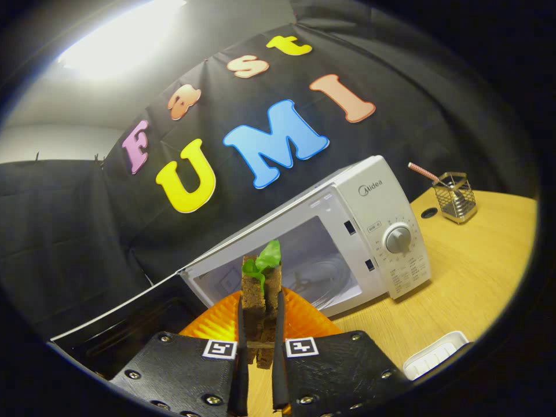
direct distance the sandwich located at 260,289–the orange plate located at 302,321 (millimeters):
39
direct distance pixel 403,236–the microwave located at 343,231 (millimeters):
87
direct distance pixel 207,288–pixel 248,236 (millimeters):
179
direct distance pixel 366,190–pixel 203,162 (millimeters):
744
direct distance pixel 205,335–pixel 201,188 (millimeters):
794
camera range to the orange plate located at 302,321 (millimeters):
85
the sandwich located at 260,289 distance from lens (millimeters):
113
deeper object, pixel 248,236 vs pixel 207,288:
pixel 207,288
